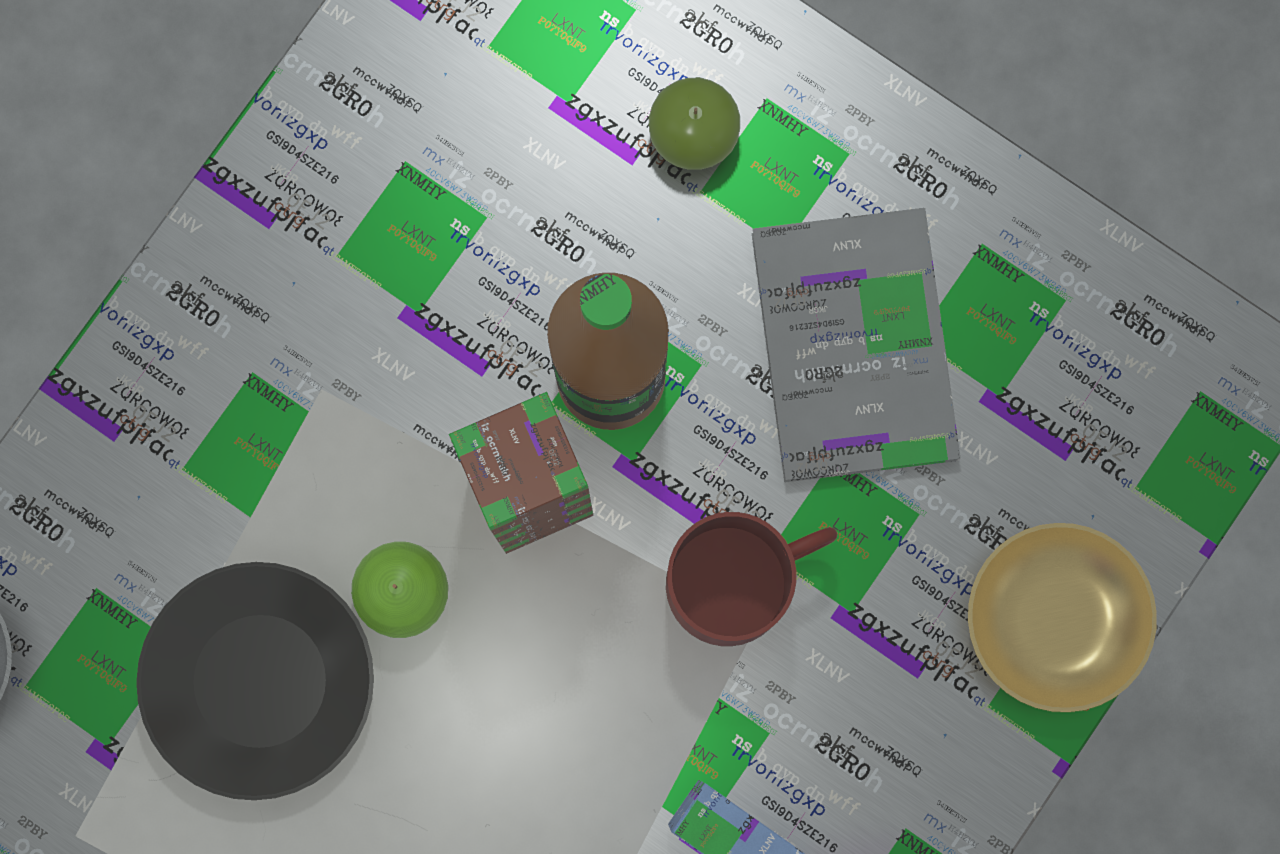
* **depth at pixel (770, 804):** 1.72 metres
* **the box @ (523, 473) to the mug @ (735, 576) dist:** 0.25 metres
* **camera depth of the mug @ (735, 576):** 1.73 metres
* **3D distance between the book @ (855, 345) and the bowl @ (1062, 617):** 0.24 metres
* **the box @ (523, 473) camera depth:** 1.54 metres
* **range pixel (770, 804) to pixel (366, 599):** 0.31 metres
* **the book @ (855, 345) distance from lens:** 1.74 metres
